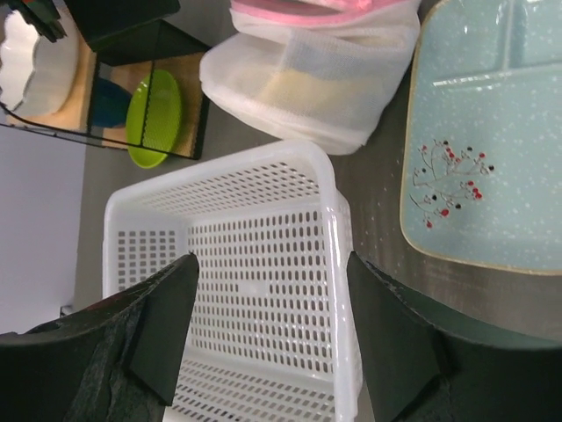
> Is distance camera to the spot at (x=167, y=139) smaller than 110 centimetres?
Yes.
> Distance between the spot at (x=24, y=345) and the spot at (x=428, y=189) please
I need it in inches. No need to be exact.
About 12 inches.
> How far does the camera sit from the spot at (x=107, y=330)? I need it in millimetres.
About 72 millimetres.
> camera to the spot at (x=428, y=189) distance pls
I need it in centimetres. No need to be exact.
About 29 centimetres.
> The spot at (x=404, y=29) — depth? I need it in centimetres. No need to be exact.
About 27 centimetres.
